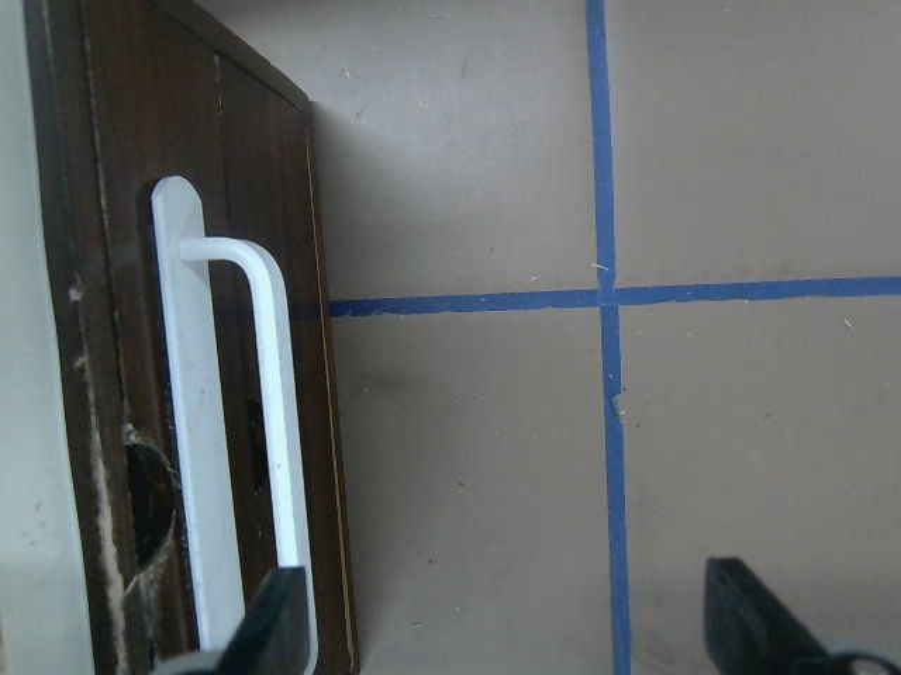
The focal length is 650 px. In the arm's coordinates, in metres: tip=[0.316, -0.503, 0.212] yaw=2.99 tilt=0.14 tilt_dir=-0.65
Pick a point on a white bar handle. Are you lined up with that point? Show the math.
White bar handle: at (186, 252)
Spot straight below the gripper: (522, 426)
Error right in the image: about -0.102 m
Error up in the image: about 0.087 m
Image right, in the arm's axes = (cos(yaw), sin(yaw)) = (cos(2.99), sin(2.99)) = (-0.989, 0.151)
Image up, in the arm's axes = (-sin(yaw), cos(yaw)) = (-0.151, -0.989)
Move = error right * image right + error up * image up = -0.102 * (-0.989, 0.151) + 0.087 * (-0.151, -0.989) = (0.088, -0.101) m
Goal = tip + move = (0.316, -0.503) + (0.088, -0.101) = (0.404, -0.604) m
Length of the move = sqrt(0.088^2 + (-0.101)^2) = 0.134 m
Lined up (within 0.02 m)? 0.134 >= 0.02, so no
